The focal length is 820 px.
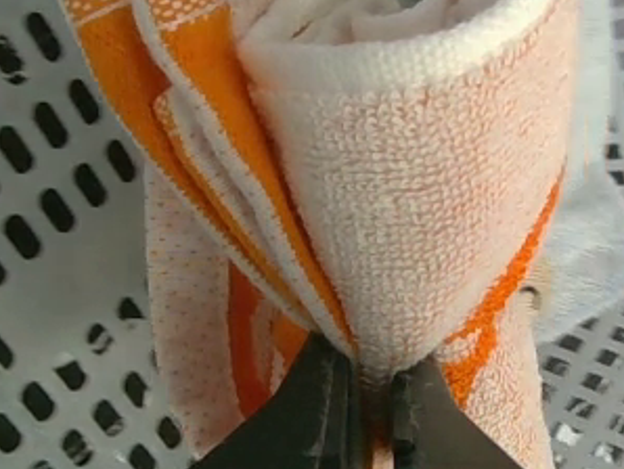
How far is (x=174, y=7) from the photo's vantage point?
111 mm

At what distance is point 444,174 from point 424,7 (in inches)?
0.96

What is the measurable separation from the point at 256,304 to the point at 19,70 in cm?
7.5

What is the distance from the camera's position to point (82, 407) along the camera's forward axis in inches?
7.51

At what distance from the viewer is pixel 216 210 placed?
12.2 cm

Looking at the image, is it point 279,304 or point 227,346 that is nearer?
point 279,304

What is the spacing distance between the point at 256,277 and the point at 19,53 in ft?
0.271

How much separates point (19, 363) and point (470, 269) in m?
0.108

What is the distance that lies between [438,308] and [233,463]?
0.044 metres

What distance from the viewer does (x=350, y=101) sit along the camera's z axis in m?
0.102

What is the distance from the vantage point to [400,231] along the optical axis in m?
0.111

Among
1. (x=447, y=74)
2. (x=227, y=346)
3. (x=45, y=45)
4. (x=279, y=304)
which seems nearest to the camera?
(x=447, y=74)

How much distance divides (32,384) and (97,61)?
9.1 cm

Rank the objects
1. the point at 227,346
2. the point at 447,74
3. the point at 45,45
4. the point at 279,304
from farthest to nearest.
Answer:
1. the point at 45,45
2. the point at 227,346
3. the point at 279,304
4. the point at 447,74

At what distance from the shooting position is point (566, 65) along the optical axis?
0.379 ft

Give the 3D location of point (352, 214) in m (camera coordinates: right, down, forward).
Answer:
(0.006, -0.003, 0.110)

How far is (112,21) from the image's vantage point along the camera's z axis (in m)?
0.118

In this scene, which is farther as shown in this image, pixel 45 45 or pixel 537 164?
pixel 45 45

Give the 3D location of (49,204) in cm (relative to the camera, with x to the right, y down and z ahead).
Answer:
(-5.7, -0.6, 18.3)

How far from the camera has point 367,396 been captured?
126mm

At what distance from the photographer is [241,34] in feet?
0.372

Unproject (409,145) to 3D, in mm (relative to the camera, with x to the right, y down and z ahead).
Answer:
(13, -11, 105)

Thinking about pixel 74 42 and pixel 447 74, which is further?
pixel 74 42
